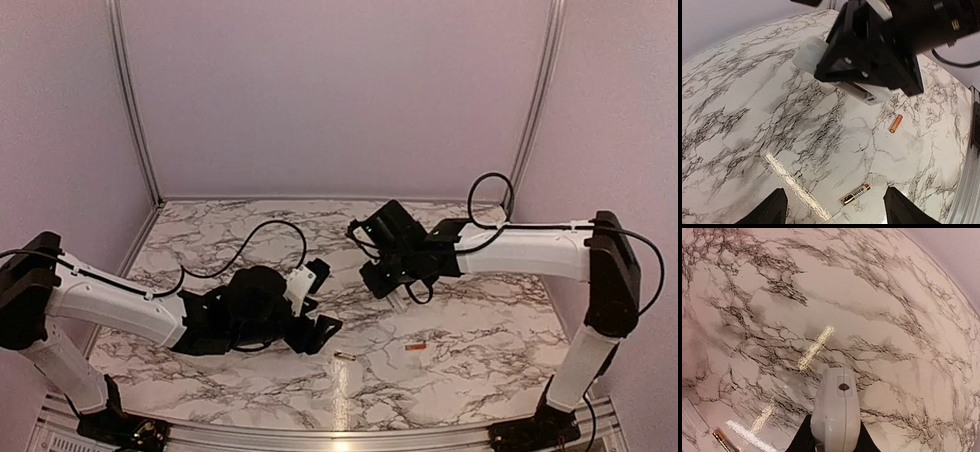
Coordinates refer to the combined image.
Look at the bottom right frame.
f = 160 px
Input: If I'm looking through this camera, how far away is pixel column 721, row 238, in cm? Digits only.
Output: 21.3
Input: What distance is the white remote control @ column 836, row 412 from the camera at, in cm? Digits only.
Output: 6.2
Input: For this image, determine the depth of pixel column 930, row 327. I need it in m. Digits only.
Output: 0.264
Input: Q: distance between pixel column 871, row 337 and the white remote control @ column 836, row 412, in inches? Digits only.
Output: 7.2
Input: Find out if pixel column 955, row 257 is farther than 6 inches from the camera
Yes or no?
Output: Yes
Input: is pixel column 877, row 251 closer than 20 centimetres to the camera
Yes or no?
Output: No
